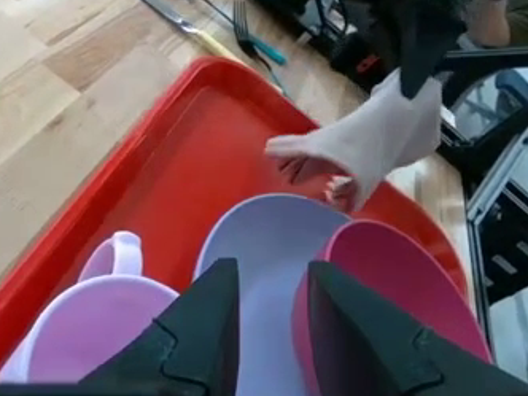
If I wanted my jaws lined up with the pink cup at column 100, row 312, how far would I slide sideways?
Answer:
left by 6.7 cm
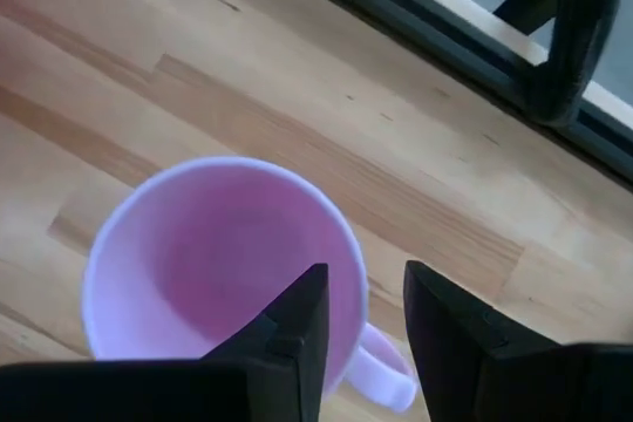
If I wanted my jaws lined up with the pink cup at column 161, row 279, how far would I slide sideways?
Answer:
left by 7.7 cm
